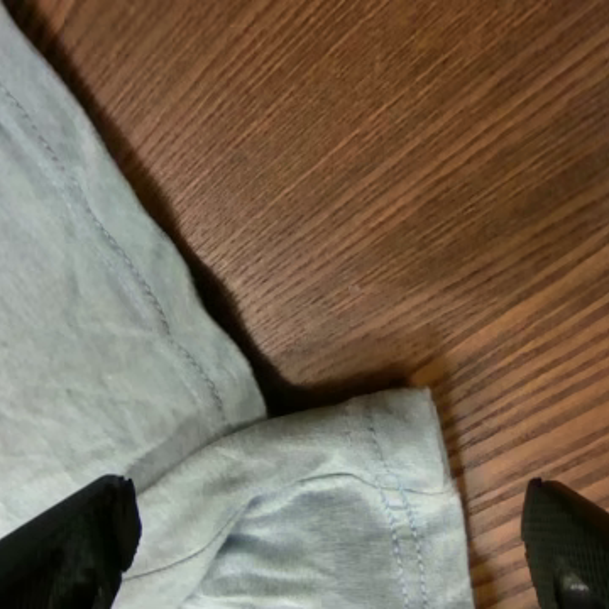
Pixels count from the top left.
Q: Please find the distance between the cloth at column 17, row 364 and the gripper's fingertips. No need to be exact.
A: 0.13 m
